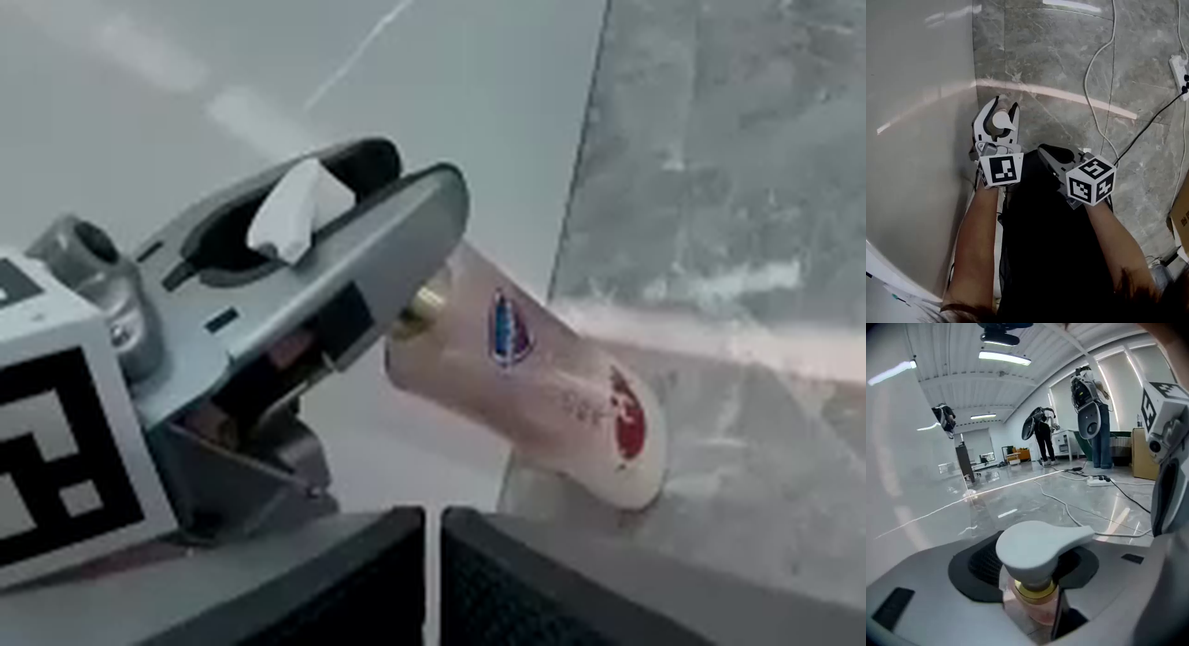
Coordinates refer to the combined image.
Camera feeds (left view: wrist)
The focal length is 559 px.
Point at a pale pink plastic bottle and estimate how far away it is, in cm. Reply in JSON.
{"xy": [527, 366], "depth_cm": 24.4}
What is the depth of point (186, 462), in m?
0.136
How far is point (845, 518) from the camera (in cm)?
21.2
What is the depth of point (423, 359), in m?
0.219
